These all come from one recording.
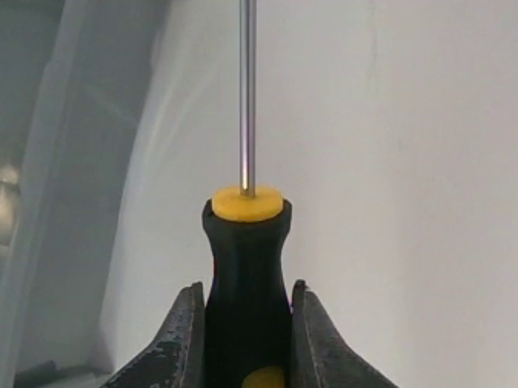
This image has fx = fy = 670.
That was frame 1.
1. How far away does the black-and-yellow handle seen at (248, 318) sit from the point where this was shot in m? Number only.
0.130
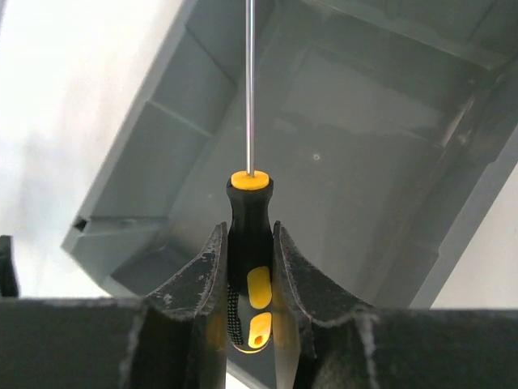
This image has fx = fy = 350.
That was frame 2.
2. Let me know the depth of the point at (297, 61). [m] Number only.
0.438
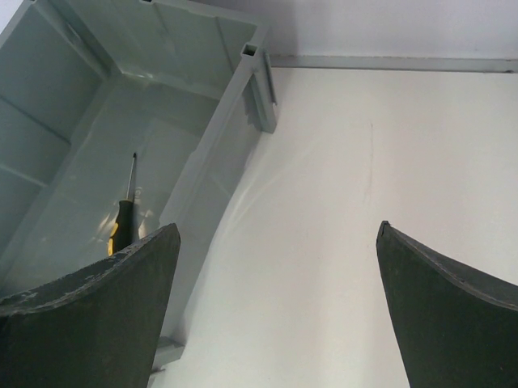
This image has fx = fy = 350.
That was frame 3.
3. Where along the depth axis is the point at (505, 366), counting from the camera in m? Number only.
0.062
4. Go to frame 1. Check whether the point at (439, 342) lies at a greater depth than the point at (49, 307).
yes
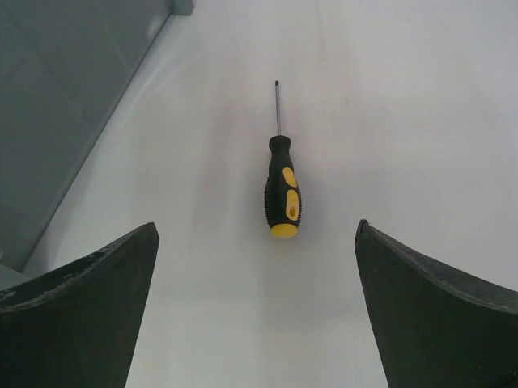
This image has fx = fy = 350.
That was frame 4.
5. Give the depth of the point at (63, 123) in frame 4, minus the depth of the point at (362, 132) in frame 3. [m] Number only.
-0.232
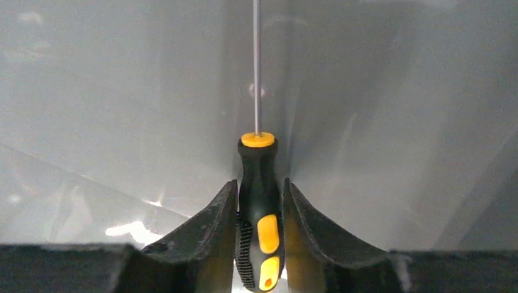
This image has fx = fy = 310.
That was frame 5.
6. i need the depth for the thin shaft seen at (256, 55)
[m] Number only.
0.142
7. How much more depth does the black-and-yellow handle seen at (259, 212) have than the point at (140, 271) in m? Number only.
0.094
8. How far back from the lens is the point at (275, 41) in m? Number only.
0.141
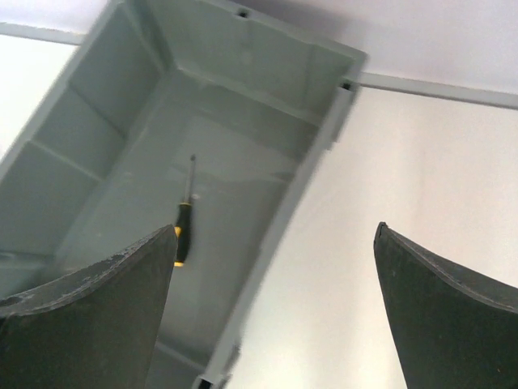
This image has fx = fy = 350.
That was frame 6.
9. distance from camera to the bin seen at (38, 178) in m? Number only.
0.396
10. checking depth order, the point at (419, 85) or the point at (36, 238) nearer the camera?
point at (36, 238)
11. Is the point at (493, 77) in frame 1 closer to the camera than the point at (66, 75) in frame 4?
no
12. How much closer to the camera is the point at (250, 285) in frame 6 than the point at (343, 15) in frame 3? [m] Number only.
0.138
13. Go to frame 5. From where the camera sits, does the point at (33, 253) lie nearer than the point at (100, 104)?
yes
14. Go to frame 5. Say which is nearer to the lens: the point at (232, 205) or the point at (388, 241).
point at (232, 205)
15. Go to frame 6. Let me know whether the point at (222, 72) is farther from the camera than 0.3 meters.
yes
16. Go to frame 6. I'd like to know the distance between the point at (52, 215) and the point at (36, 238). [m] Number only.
0.031
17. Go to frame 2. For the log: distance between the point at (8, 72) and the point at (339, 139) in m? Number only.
0.538
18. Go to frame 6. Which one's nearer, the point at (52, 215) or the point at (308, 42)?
point at (308, 42)
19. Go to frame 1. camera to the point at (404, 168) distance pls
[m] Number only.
0.492
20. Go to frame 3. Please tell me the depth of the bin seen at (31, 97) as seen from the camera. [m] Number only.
0.451
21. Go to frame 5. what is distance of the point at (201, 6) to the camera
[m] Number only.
0.138
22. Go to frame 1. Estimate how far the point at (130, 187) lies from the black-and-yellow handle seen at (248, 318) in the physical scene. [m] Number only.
0.405
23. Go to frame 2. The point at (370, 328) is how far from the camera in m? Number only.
0.033
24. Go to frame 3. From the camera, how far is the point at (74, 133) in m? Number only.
0.531
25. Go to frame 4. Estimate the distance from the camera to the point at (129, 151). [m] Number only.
0.292
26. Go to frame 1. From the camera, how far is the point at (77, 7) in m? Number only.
0.369
